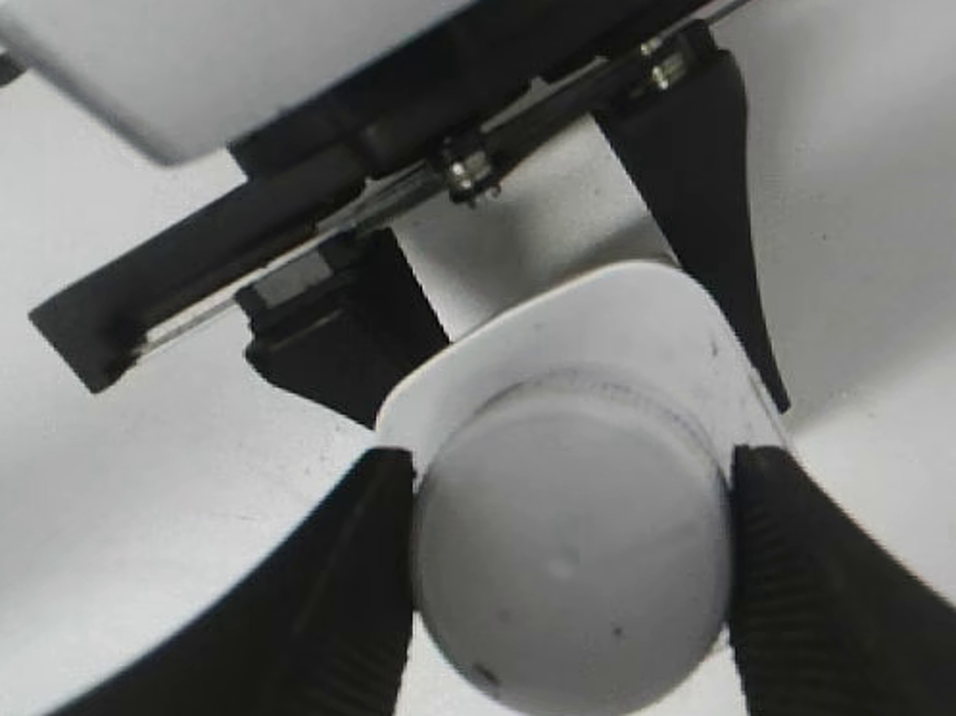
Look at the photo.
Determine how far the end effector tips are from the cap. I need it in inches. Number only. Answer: 0.7
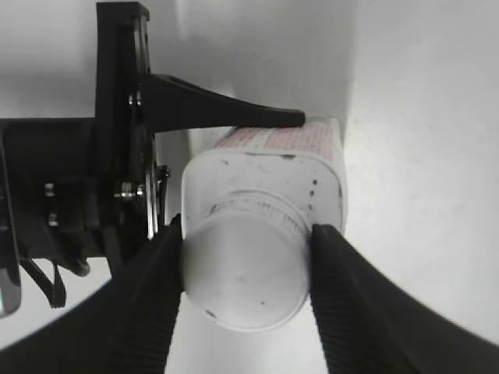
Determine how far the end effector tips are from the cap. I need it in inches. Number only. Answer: 0.7
